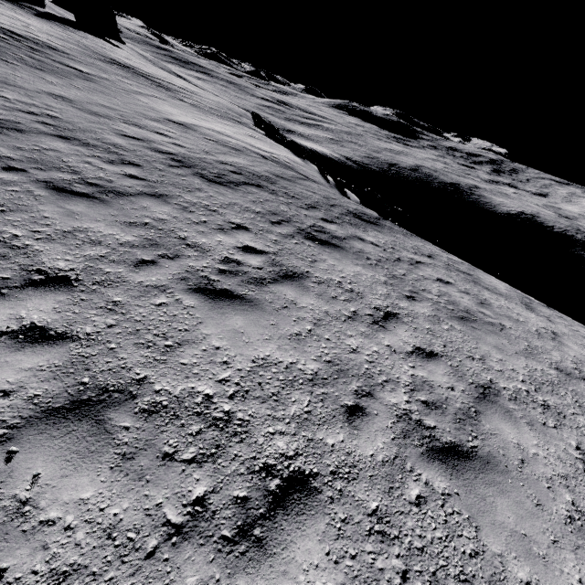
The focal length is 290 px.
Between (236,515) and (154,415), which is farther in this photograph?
(154,415)

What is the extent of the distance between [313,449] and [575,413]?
17.9 ft

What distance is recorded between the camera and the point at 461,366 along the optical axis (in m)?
5.48

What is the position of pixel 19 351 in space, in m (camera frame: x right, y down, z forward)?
(-2.95, 0.64, 3.16)

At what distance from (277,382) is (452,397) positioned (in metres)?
2.96

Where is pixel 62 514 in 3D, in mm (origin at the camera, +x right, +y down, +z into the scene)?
(-1778, 1714, 2262)

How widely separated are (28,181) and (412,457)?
27.7 feet

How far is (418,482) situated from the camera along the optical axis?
3371 mm

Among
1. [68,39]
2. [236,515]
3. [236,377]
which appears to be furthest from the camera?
[68,39]

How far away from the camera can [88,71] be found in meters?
17.6

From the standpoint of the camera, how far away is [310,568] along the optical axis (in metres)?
2.46

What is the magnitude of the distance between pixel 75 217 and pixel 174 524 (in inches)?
216

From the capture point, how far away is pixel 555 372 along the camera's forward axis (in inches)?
253

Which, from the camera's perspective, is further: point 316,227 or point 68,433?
point 316,227

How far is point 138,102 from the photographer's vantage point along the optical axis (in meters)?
15.7

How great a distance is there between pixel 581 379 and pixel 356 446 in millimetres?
6461

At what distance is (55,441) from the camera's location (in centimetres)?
262

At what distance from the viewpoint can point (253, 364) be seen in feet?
13.1

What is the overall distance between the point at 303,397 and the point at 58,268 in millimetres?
4008

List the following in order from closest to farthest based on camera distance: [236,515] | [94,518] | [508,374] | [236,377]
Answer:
[94,518]
[236,515]
[236,377]
[508,374]

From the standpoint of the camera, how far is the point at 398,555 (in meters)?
2.73

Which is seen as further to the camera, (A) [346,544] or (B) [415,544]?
(B) [415,544]

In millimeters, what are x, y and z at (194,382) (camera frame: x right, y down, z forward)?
(-1178, 1080, 3508)
